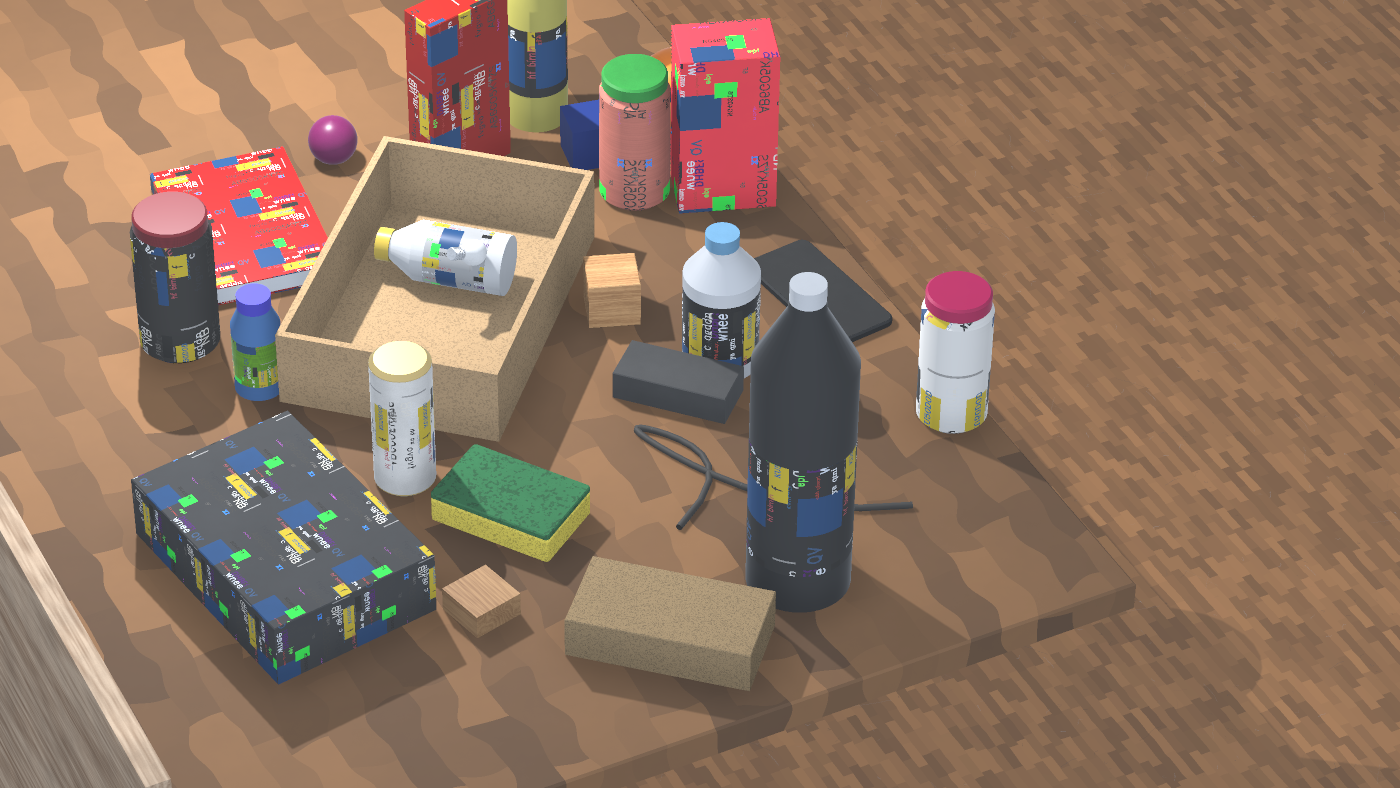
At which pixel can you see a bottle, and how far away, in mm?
(254, 343), 3605 mm

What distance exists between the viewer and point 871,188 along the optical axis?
5022 mm

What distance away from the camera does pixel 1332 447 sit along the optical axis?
4.66 m

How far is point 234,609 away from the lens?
338.9 cm

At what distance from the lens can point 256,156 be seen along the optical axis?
3.89 m

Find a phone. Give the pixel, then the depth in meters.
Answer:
[841, 291], 3.761 meters

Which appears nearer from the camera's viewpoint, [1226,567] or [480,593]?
[480,593]

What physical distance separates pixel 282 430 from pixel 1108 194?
1.74 meters

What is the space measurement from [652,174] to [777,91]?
0.14 metres

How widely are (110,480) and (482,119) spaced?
54.5cm

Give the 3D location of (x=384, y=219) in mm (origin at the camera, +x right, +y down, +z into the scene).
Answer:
(-290, -161, 3843)

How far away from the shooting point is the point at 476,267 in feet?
12.22

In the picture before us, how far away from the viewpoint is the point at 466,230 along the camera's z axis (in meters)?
3.74

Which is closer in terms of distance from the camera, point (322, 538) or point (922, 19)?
point (322, 538)

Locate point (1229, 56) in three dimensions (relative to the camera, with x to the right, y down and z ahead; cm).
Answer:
(66.4, -42.3, 524.1)

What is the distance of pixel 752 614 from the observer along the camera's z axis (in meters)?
3.39

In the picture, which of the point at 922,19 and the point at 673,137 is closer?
the point at 673,137

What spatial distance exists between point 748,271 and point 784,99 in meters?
1.56

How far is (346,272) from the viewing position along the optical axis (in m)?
3.76
